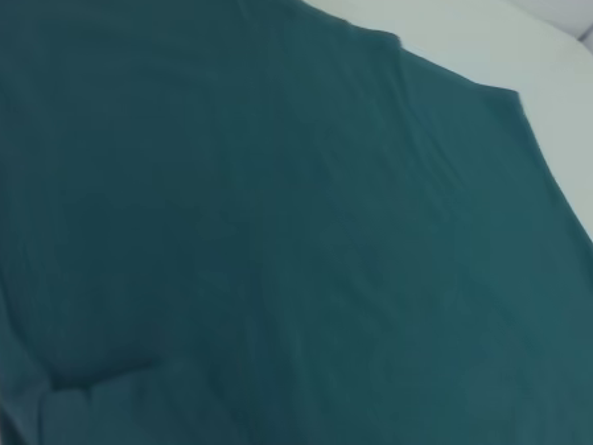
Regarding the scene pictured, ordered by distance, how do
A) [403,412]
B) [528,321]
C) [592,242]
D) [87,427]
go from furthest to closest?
[592,242] > [528,321] > [403,412] > [87,427]

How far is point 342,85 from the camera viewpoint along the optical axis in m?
0.622

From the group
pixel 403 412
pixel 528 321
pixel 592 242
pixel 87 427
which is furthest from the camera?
pixel 592 242

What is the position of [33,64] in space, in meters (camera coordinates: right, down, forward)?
(-0.138, -0.083, 0.433)

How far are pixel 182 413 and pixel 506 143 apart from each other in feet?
1.580

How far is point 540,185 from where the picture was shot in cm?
70.0

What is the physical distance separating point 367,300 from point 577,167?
435 mm

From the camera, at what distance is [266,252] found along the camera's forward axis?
1.431 ft

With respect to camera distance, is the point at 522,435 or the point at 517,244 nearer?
the point at 522,435

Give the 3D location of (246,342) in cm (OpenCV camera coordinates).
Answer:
(-2.4, 5.7, 38.2)

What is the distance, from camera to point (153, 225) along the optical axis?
401mm

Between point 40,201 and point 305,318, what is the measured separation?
0.143m

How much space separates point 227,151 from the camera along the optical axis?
1.577 feet

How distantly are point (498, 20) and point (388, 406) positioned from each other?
695 millimetres

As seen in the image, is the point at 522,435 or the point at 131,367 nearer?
the point at 131,367

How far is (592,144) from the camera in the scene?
2.879ft

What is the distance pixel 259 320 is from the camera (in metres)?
0.398

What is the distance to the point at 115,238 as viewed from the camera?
0.380 m

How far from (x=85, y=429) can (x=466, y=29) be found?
713 mm

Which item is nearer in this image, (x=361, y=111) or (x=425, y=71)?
(x=361, y=111)

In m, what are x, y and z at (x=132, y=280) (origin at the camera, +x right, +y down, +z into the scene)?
(-0.075, 0.027, 0.368)

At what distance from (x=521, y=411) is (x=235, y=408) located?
0.200 m

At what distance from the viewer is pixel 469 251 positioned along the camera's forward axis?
22.18 inches
